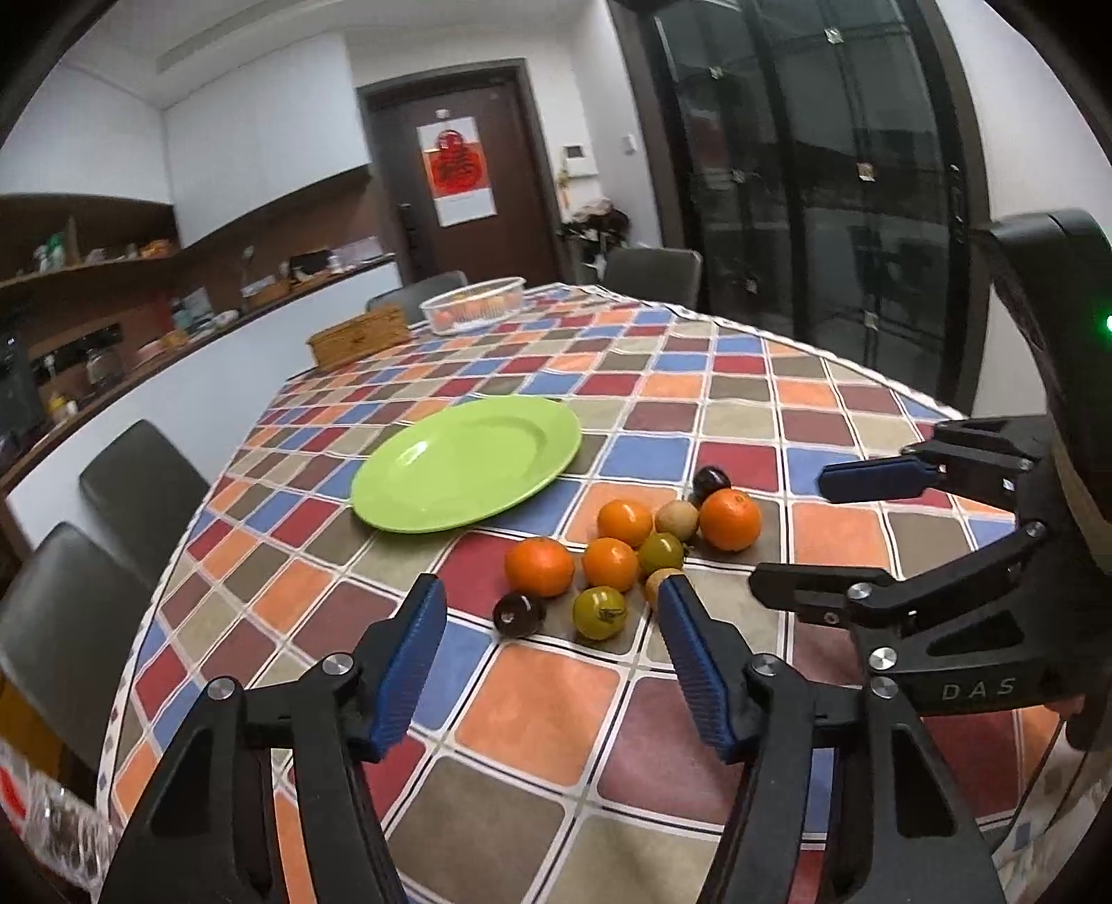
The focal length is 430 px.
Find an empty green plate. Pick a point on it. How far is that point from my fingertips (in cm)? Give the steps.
Where the fingertips would meet: at (550, 584), depth ≈ 13.1 cm
Empty green plate: at (468, 462), depth ≈ 40.1 cm
Ahead = object depth - fingertip depth = 40.1 - 13.1 = 27.0 cm
Right of the fingertips ≈ -7.8 cm
Down from the fingertips ≈ -4.5 cm
Distance = sqrt(ahead^2 + right^2 + down^2) = sqrt(27.0^2 + (-7.8)^2 + (-4.5)^2) = 28.5 cm
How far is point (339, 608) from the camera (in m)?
0.272
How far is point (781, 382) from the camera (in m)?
0.431
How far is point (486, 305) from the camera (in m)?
0.932
